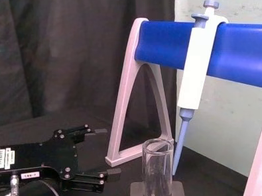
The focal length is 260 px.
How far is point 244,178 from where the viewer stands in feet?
1.486

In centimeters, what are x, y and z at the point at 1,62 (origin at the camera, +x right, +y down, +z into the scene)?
(-32.6, -9.0, 66.4)

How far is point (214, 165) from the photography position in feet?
1.617

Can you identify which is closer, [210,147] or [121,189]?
[121,189]

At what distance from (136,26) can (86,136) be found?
216 millimetres

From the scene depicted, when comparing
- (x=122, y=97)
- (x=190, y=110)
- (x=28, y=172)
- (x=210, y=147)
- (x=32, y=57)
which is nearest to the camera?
(x=28, y=172)

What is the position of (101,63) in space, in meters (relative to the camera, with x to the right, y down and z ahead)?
(-0.092, -0.107, 0.818)

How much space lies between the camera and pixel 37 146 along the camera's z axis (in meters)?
0.338

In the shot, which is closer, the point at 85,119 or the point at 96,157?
the point at 96,157

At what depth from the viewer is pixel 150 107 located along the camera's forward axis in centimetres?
93.1

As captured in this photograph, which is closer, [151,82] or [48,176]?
[48,176]

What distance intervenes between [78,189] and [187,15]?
70.6 centimetres

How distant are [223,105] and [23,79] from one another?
594 millimetres

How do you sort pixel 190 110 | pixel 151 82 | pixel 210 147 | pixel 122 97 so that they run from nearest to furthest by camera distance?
pixel 190 110 → pixel 122 97 → pixel 151 82 → pixel 210 147

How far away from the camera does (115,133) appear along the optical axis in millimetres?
498

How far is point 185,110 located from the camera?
34.0 cm

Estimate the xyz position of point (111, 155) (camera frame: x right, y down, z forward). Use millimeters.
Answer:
(-38, 113, 510)

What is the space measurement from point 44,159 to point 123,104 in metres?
0.198

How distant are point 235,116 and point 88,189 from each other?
59.8 centimetres

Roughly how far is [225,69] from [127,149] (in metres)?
0.293

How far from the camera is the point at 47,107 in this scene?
0.773 meters

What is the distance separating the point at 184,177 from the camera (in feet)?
1.536

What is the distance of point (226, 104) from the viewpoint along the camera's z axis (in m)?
0.805
